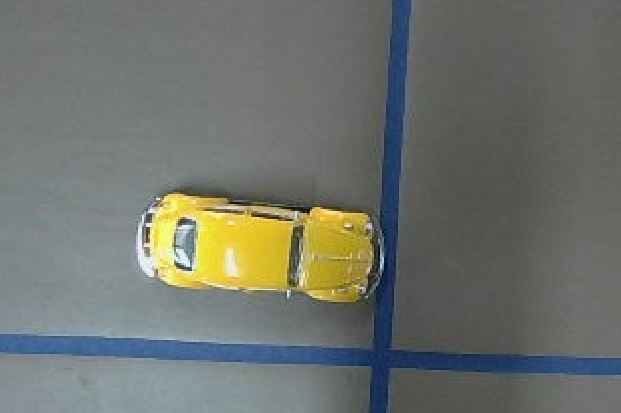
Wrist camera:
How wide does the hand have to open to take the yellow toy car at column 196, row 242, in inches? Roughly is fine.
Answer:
2 inches
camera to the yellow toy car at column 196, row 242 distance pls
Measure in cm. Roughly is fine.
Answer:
45 centimetres
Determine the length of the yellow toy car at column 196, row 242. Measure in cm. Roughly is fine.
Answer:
13 centimetres
